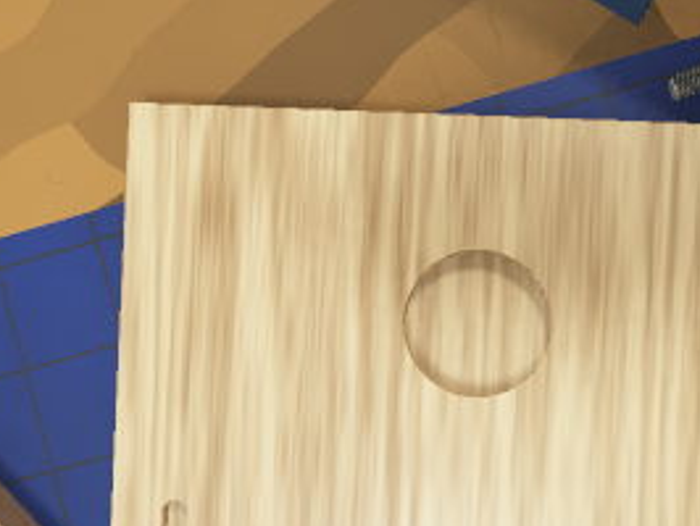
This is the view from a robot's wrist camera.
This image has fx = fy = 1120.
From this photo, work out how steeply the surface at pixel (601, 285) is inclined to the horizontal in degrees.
0
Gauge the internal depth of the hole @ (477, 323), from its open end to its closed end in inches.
0.4
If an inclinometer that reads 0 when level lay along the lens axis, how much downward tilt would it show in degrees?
80
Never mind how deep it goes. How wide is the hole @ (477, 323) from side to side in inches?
1.7
